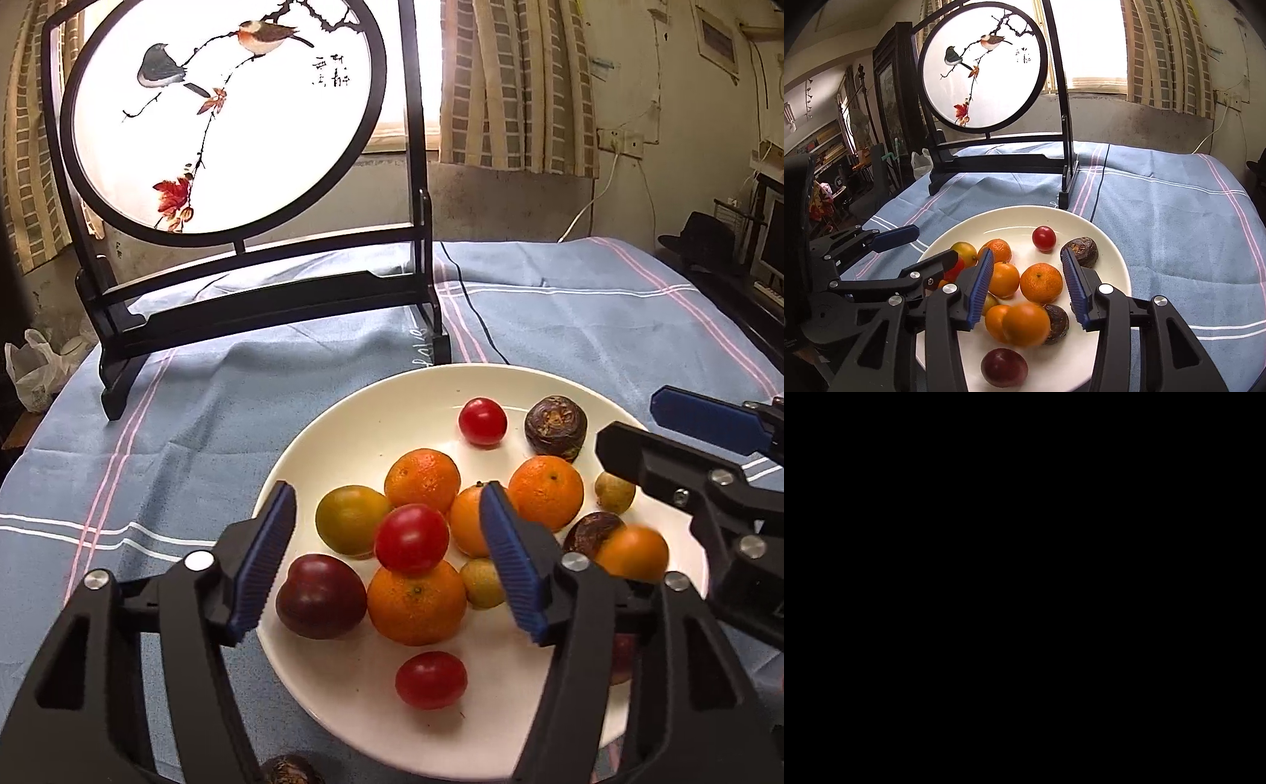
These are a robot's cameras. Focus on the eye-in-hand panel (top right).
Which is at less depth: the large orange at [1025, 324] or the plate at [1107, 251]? large orange
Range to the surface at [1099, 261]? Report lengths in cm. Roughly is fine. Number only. 20
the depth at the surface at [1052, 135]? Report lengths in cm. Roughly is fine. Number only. 33
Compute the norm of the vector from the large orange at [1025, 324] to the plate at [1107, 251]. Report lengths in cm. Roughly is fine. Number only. 13
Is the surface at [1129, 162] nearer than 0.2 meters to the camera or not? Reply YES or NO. NO
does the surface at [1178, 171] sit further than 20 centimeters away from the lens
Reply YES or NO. YES
